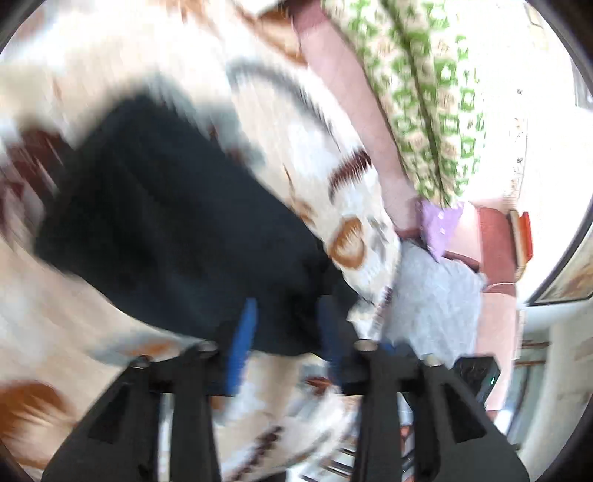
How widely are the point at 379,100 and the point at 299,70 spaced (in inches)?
6.81

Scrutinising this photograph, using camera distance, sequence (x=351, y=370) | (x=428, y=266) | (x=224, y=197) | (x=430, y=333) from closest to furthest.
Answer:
1. (x=351, y=370)
2. (x=224, y=197)
3. (x=430, y=333)
4. (x=428, y=266)

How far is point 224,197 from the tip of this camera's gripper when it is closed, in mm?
100

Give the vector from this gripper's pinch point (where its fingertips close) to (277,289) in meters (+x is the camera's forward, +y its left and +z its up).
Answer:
(0.097, 0.008, -0.012)

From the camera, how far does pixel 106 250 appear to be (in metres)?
0.11

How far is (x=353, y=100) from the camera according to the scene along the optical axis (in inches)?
14.85

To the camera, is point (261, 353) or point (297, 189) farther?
point (297, 189)

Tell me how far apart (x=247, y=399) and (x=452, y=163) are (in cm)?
48.7

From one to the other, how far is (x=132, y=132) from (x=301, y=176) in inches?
8.46

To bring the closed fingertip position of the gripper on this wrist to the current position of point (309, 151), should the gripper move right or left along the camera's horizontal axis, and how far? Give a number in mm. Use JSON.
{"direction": "right", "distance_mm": 35}

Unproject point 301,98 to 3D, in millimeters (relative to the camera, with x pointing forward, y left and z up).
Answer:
(300, -26, 221)

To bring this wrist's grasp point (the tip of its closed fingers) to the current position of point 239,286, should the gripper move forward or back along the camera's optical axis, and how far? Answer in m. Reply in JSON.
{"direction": "forward", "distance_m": 0.067}

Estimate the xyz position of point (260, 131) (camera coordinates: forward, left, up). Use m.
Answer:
(0.235, 0.027, 0.125)

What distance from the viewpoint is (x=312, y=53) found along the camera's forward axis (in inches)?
12.32

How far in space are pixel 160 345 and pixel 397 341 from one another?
61.1 cm

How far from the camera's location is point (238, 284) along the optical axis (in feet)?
0.65

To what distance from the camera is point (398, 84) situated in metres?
0.28

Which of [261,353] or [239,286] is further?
[261,353]

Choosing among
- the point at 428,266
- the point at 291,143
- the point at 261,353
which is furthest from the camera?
the point at 428,266

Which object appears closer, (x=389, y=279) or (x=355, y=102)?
(x=355, y=102)

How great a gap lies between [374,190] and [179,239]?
49.2cm

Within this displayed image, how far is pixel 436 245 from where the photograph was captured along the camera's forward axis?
0.62 meters

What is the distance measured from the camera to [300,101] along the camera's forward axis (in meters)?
0.29

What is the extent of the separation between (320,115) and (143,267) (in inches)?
13.87

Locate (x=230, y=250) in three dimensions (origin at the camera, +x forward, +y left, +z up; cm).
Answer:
(18.9, 4.6, -0.6)

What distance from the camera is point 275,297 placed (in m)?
0.23

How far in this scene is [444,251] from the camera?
0.69 meters
